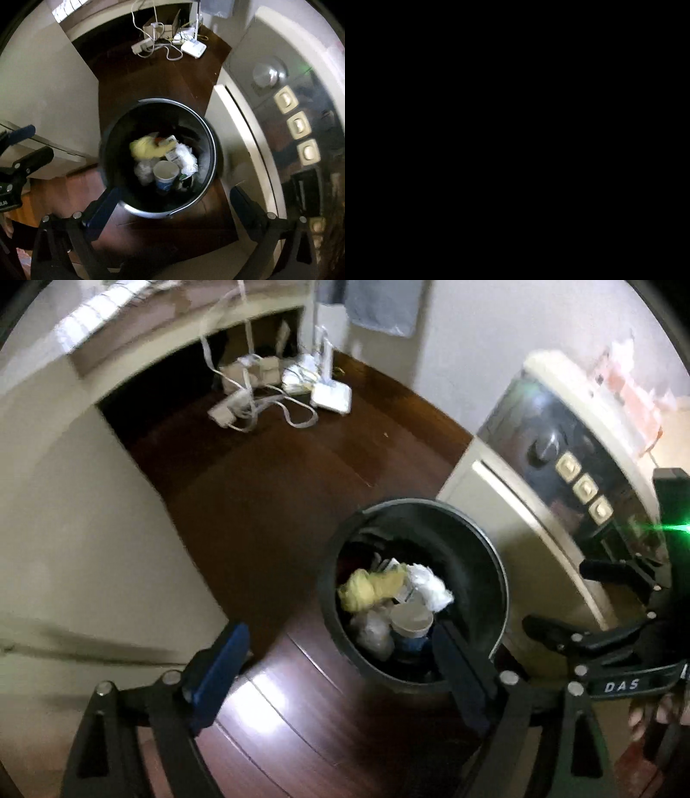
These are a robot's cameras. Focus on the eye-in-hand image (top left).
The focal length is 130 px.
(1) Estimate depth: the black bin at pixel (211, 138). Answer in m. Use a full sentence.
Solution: The estimated depth of the black bin at pixel (211, 138) from the camera is 0.243 m.
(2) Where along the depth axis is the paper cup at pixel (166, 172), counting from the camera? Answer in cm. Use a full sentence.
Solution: Looking through the camera, the paper cup at pixel (166, 172) is about 34.9 cm away.
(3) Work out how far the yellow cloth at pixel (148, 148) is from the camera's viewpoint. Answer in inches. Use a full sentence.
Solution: The yellow cloth at pixel (148, 148) has a depth from the camera of 13.5 in.
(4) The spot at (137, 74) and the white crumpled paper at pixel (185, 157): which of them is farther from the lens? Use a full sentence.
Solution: Of the two, the spot at (137, 74) and the white crumpled paper at pixel (185, 157), the farther is the spot at (137, 74).
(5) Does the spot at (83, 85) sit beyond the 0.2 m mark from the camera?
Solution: yes
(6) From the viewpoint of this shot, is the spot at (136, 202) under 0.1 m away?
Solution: no
